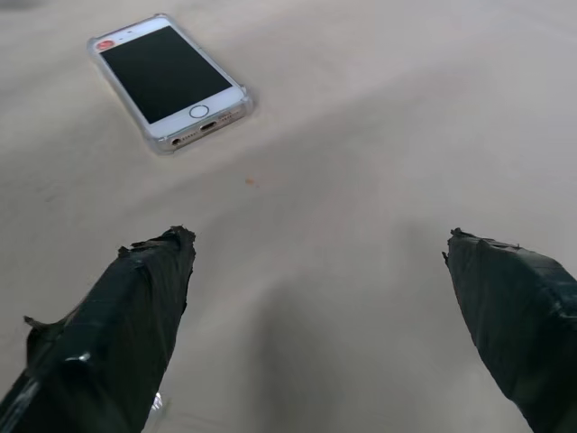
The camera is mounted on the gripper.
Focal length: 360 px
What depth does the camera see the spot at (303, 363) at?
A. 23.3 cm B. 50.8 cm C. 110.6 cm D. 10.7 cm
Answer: D. 10.7 cm
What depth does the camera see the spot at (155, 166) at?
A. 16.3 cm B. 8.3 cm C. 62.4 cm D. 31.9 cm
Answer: A. 16.3 cm
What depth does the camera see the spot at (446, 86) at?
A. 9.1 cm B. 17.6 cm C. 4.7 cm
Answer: B. 17.6 cm
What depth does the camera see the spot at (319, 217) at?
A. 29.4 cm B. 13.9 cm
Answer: B. 13.9 cm
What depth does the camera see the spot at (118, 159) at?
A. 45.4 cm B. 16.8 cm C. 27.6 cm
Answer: B. 16.8 cm
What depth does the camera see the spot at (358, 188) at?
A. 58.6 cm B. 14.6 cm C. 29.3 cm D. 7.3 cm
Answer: B. 14.6 cm
